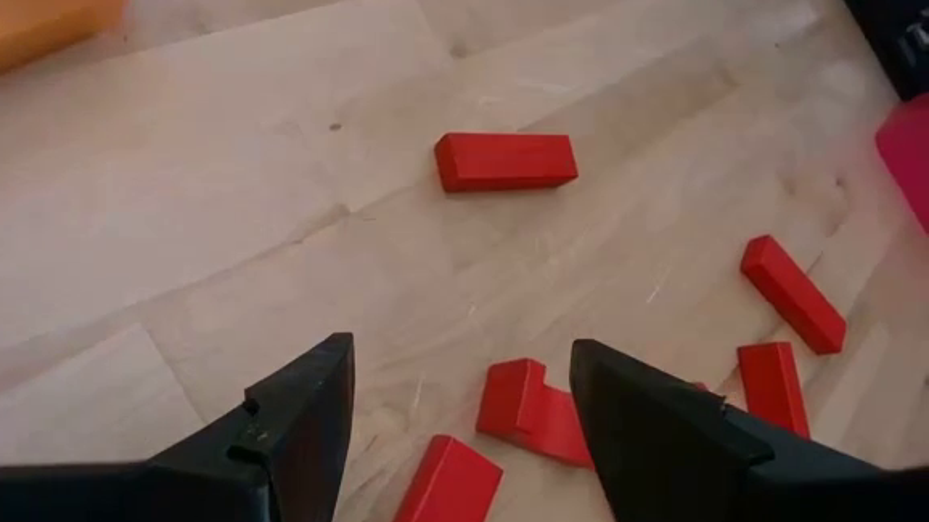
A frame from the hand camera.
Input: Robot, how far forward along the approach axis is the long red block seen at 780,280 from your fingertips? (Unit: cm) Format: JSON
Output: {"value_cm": 22.1}
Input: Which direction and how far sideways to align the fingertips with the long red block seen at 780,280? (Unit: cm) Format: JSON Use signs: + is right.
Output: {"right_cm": 22.6}
